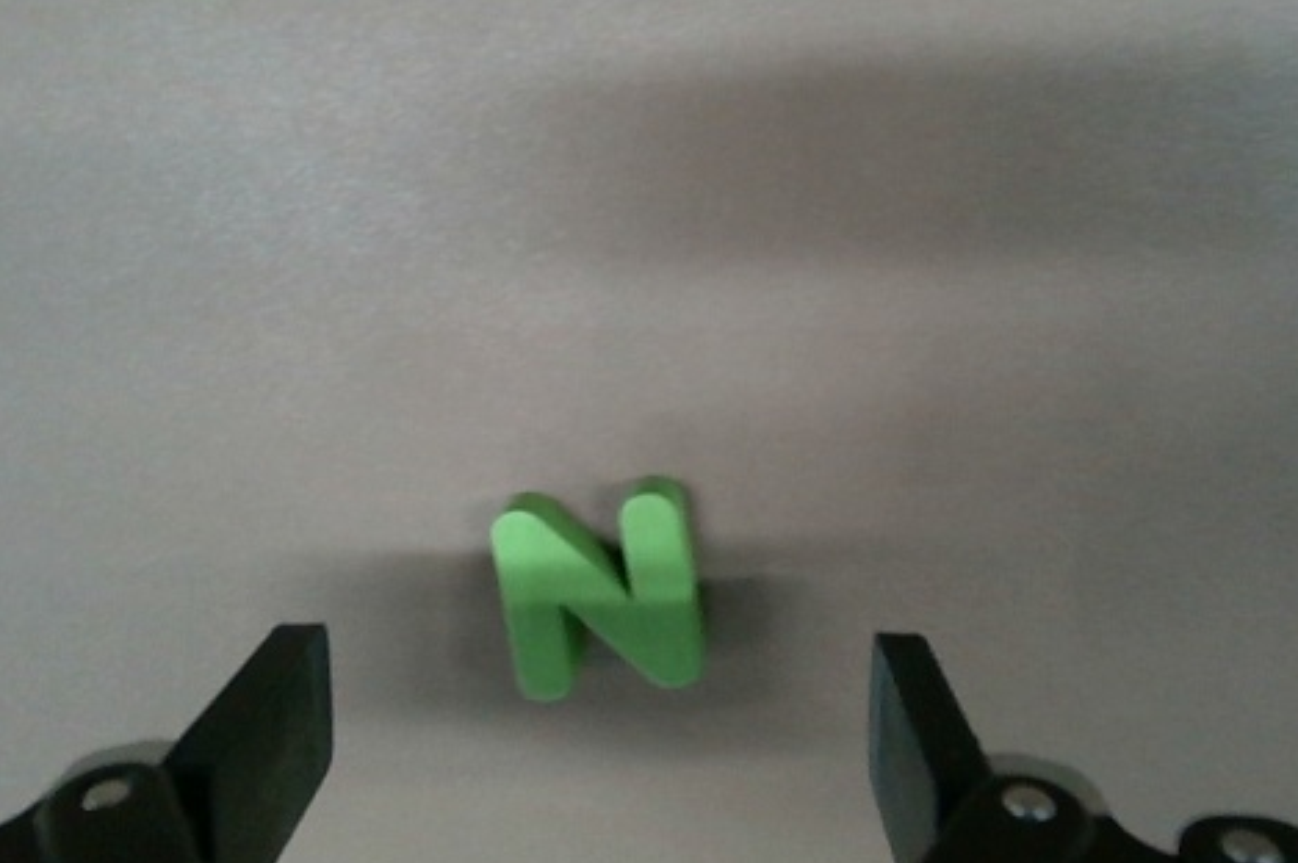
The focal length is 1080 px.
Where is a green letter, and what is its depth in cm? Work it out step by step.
Pixel: (563, 590)
Edges: (506, 601), (695, 579)
Size in pixels = √((695 - 506)² + (601 - 579)²) = 190 px
Real size ≈ 3.0 cm
Distance = focal length · real size / size in pixels = 1080 · 3.0 / 190 = 17.1 cm
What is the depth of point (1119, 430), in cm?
16.4
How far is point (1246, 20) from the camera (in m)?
0.155
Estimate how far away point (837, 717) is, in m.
0.173
